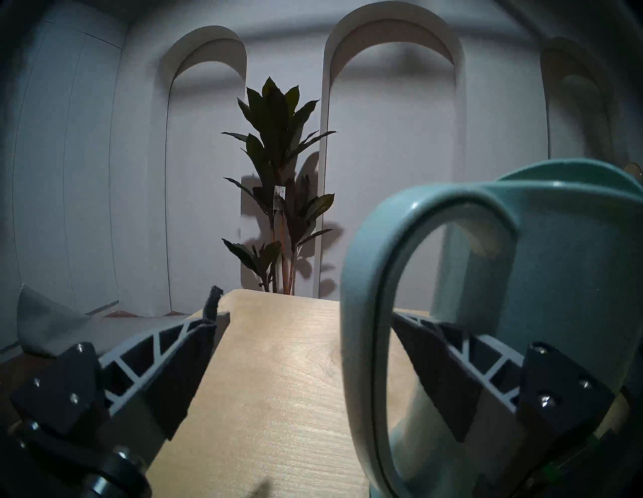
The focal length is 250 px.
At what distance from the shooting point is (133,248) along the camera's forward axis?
1789mm

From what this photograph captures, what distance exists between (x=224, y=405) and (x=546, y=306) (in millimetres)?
264

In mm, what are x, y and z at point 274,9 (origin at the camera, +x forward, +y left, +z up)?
(1288, 263, 1505)

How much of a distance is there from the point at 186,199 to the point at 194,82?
89.3 cm

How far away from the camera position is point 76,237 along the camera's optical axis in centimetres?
154.3

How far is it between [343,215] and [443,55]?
120.1 cm

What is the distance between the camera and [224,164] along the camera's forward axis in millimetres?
1693

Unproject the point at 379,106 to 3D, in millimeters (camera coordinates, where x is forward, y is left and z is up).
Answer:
(1440, -395, 870)

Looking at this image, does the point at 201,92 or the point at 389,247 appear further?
the point at 201,92

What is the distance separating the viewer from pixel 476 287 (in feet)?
0.269

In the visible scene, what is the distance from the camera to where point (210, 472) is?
150mm

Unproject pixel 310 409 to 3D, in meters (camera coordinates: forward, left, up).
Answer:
(0.223, 0.006, -0.157)

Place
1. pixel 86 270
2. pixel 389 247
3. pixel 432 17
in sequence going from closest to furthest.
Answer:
pixel 389 247
pixel 432 17
pixel 86 270

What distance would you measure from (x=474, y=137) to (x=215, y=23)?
1.795 meters

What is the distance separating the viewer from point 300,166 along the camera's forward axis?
1.406 m

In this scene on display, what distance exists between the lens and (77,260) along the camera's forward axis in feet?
5.148

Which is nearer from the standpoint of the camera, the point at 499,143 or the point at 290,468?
the point at 290,468

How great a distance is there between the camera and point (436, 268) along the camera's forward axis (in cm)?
149.0

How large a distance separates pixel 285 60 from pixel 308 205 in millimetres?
889

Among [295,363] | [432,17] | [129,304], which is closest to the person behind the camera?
[295,363]

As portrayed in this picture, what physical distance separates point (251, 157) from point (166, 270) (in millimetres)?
1346

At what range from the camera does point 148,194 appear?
1.705 metres

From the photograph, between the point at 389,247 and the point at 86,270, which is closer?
the point at 389,247
